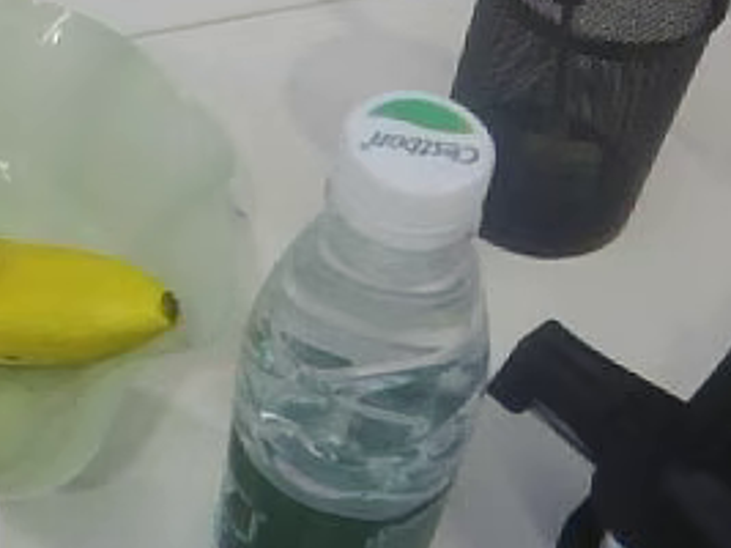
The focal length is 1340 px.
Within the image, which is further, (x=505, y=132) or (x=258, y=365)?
(x=505, y=132)

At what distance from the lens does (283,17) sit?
58.1cm

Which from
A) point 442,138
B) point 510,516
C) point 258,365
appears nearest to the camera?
point 442,138

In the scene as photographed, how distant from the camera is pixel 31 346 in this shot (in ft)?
1.325

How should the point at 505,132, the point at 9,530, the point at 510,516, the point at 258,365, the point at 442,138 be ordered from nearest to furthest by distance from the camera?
the point at 442,138 → the point at 258,365 → the point at 9,530 → the point at 510,516 → the point at 505,132

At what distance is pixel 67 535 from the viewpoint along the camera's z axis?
0.399 metres

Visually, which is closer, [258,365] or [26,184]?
[258,365]

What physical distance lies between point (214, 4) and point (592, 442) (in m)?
0.316

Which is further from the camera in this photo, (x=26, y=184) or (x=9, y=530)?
(x=26, y=184)

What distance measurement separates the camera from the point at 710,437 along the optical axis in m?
0.313

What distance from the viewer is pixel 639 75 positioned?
0.444 meters

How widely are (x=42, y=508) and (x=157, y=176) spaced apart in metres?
0.117

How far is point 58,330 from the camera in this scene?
1.308 feet

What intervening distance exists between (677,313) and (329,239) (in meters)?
0.253

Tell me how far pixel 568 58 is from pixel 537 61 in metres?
0.011

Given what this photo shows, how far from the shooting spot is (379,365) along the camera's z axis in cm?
29.5

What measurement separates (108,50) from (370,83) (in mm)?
132

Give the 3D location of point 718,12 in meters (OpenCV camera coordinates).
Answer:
(0.117, -0.087, 0.453)

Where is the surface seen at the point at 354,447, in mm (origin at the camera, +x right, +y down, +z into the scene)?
(-3, 39, 308)

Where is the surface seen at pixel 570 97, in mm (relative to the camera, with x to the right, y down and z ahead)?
(69, -59, 453)

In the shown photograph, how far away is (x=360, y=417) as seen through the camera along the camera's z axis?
302mm

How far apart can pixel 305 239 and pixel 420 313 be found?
0.031m

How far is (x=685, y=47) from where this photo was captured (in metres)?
0.445
